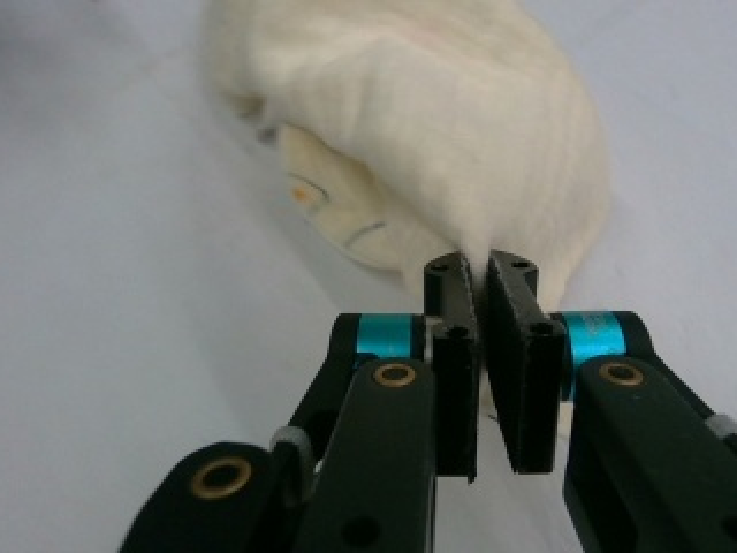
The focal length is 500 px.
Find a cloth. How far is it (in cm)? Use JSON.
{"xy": [422, 100], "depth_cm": 15.5}
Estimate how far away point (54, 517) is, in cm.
15.3
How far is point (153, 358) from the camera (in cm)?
17.8
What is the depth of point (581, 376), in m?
0.070
